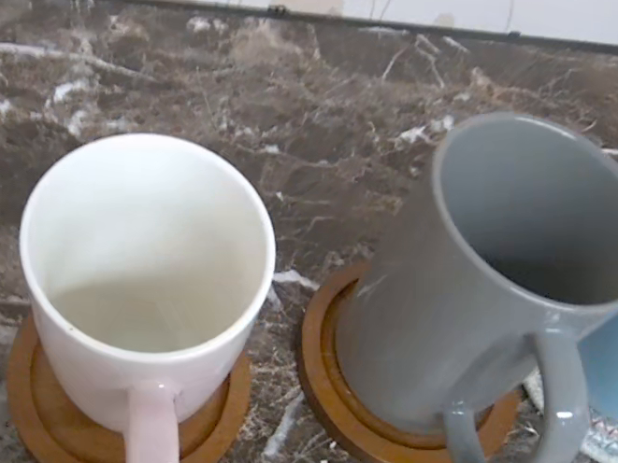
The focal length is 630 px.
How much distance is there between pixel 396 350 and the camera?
259 mm

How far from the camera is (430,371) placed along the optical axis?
0.254 metres

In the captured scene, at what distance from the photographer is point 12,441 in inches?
9.84

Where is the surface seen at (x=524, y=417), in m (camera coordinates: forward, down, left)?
(0.332, 0.089, -0.105)

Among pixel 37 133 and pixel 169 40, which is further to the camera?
pixel 169 40

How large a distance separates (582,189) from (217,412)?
0.170 metres

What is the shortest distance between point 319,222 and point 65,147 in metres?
0.149

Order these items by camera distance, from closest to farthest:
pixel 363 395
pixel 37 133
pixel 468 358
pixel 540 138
pixel 468 358, pixel 540 138, pixel 363 395, pixel 37 133

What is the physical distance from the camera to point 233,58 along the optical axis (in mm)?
422

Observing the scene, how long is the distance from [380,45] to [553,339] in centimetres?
29.8

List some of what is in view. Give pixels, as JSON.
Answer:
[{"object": "pink-handled mug", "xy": [143, 277]}]

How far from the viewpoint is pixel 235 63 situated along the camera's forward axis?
0.421 metres

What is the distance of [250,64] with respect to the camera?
42.4 centimetres

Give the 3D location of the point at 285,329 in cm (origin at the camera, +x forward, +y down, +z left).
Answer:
(32.1, 4.8, 1.4)

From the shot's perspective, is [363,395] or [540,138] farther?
[363,395]

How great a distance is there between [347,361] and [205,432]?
73 mm

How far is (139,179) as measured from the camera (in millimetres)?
221

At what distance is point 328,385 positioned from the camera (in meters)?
0.296
